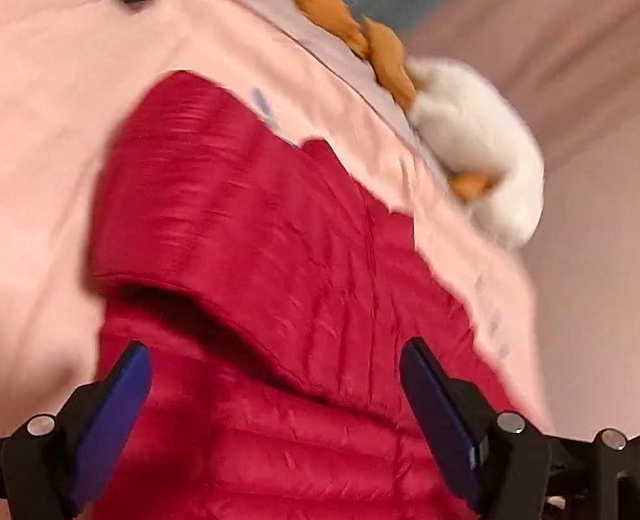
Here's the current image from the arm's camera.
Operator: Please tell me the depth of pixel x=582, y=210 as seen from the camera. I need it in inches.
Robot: Pixel x=582, y=210 sits about 51.6in away.
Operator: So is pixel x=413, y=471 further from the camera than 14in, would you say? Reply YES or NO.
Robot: NO.
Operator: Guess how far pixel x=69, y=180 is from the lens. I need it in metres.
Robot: 0.204m, roughly.
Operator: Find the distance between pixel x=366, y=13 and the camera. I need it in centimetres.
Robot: About 115.2cm.
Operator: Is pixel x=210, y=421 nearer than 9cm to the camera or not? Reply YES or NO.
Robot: NO.
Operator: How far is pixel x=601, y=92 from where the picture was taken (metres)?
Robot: About 1.166m.
